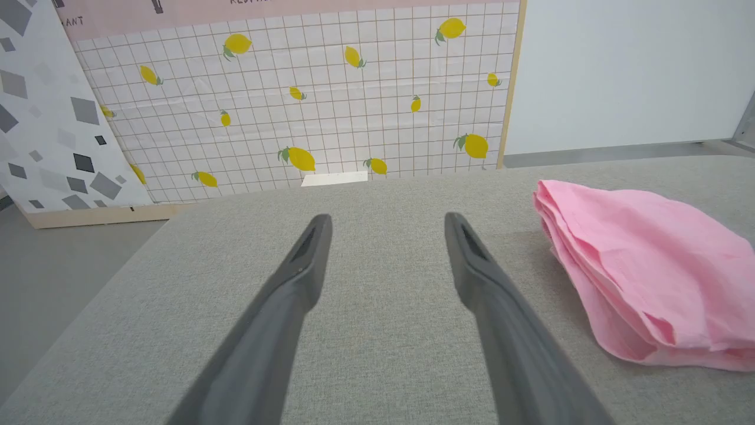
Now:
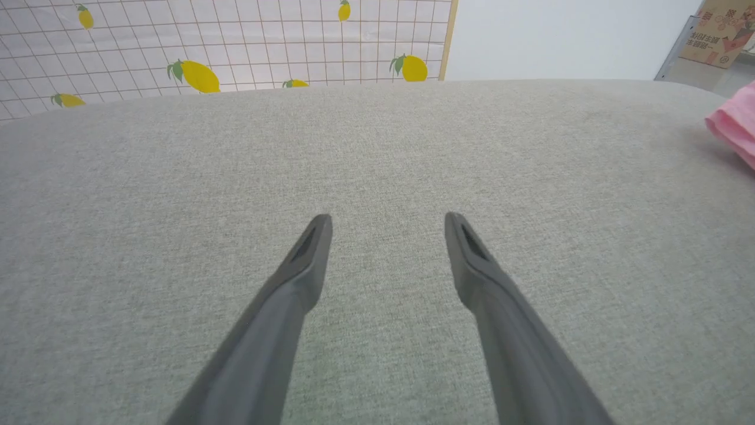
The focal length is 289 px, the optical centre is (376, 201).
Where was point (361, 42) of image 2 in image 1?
[429, 127]
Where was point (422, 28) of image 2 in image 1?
[482, 111]
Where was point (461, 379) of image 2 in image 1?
hidden
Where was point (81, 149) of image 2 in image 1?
[259, 232]
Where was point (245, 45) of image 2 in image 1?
[337, 134]
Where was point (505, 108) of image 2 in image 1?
hidden
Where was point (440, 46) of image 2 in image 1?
[499, 124]
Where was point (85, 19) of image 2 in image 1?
[225, 120]
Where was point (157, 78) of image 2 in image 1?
[269, 160]
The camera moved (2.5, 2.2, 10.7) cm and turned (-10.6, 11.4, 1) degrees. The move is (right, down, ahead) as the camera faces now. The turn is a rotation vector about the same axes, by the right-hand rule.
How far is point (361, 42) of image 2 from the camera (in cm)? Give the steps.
In image 1: (429, 127)
Lens distortion: small
Corrected for the turn = (429, 127) rotated by (10.6, -11.4, -1) degrees = (371, 68)
Parallax in y = 68 - 42 = 26 px
Pixels from centre = 68 - 201 = -133 px
Depth = (focal length * move down - pixels from centre * move ahead) / parallax = (289 * 2.2 - (-133) * 10.7) / 26 = (635.8 - (-1423.1)) / 26 = 2058.9 / 26 = 79.2 cm
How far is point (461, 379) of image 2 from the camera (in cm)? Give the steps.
In image 1: hidden, so can't triangulate
Depth by eye ≈ 12.2 cm
